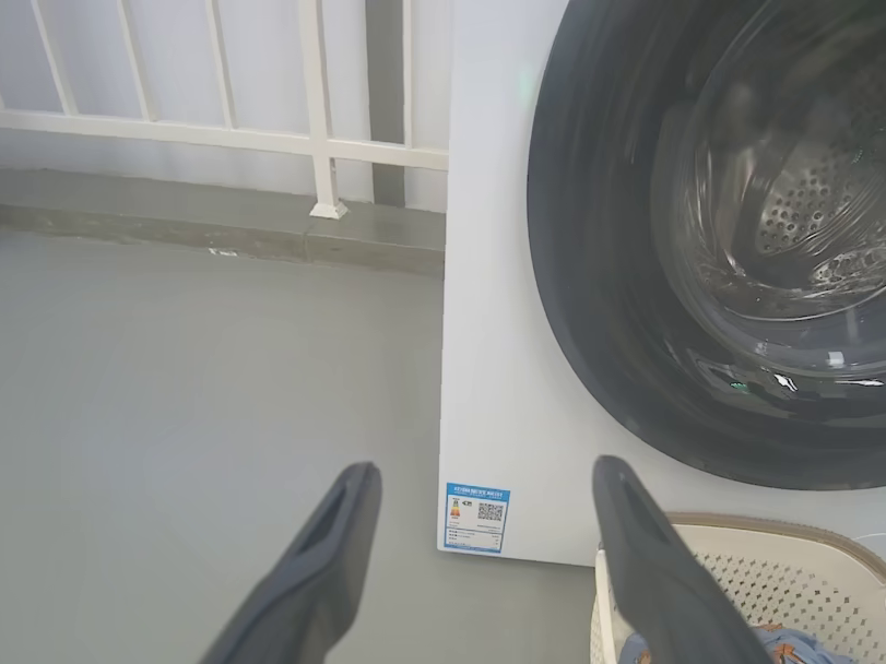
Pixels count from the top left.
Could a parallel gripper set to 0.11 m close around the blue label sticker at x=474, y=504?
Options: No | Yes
Yes
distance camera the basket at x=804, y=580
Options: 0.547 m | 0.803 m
0.547 m
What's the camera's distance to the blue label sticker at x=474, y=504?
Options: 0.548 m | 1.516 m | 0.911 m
0.548 m
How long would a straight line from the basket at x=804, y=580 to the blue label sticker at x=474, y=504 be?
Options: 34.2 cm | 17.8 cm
34.2 cm
